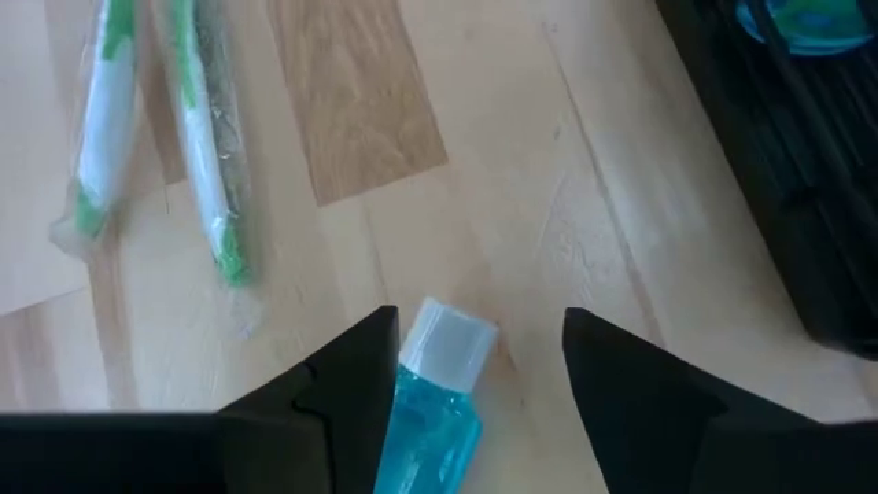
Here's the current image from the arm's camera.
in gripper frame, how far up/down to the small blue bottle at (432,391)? down: 2.7 cm
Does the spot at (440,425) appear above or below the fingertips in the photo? below
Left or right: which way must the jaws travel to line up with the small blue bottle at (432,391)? left
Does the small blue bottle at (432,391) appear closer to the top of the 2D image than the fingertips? no
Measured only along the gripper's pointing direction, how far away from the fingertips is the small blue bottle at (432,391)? about 0.8 cm
